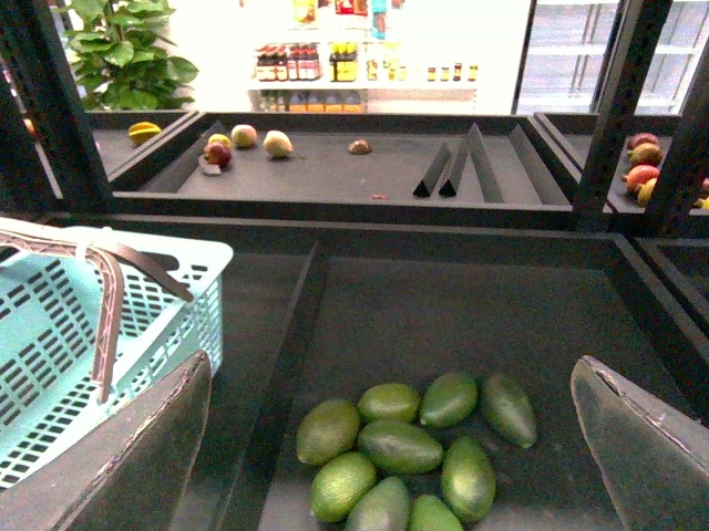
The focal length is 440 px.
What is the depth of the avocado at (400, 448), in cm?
49.7
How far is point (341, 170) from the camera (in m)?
1.283
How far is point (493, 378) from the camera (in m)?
0.575
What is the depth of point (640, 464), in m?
0.079
